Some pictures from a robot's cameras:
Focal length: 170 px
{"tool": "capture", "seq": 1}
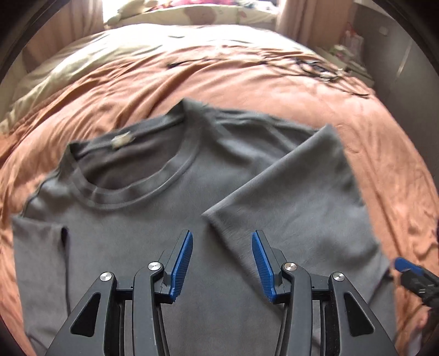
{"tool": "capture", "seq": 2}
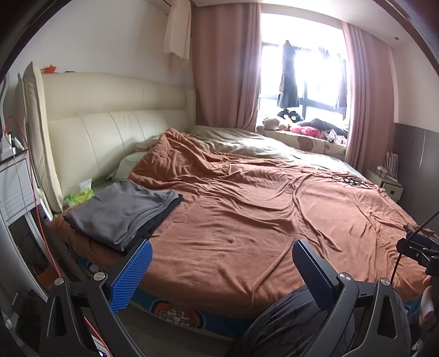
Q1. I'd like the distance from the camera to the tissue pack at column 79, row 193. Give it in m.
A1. Its depth is about 0.533 metres.

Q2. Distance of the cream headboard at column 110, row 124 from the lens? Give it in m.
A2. Roughly 0.740 metres from the viewpoint.

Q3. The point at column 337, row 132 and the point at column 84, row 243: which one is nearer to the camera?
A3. The closer one is the point at column 84, row 243.

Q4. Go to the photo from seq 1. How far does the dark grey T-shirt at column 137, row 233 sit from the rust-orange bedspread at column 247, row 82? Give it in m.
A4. I'd say 0.259 metres.

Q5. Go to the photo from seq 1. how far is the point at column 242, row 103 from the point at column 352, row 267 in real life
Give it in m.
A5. About 0.234 metres, straight-line.

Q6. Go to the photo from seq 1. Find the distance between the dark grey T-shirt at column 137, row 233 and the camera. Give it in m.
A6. Roughly 0.131 metres.

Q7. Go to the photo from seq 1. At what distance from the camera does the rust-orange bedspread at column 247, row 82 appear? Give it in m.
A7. Around 0.231 metres.

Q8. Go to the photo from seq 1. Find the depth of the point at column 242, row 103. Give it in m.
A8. Looks like 0.205 metres.

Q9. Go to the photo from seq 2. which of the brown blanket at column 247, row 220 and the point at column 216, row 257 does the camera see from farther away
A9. The brown blanket at column 247, row 220 is deeper.

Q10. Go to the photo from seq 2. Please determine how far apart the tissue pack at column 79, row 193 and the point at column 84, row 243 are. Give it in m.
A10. I get 0.301 metres.

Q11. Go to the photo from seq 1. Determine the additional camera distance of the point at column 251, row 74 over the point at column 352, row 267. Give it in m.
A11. Around 0.132 metres, I think.

